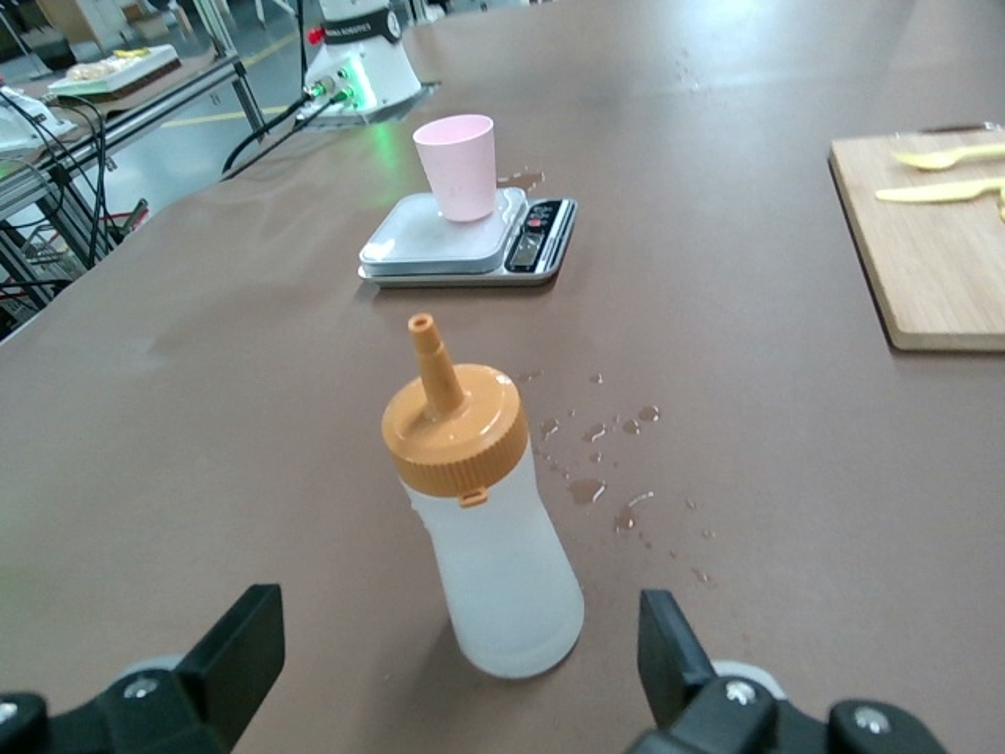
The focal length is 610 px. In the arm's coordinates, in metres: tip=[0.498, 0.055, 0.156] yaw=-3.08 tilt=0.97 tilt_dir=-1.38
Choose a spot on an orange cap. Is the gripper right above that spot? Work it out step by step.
Orange cap: at (456, 423)
Going straight down, the gripper lands: below the picture
Error right in the picture ≈ -0.006 m
Error up in the picture ≈ 0.068 m
Picture right, in the arm's axes = (cos(yaw), sin(yaw)) = (cos(-3.08), sin(-3.08)) = (-0.998, -0.062)
Picture up, in the arm's axes = (-sin(yaw), cos(yaw)) = (0.062, -0.998)
Move = error right * picture right + error up * picture up = -0.006 * (-0.998, -0.062) + 0.068 * (0.062, -0.998) = (0.010, -0.067) m
New position = tip + move = (0.498, 0.055) + (0.010, -0.067) = (0.508, -0.012) m
Length of the move = sqrt(0.010^2 + (-0.067)^2) = 0.068 m
Lined up (within 0.02 m)? 0.068 >= 0.02, so no
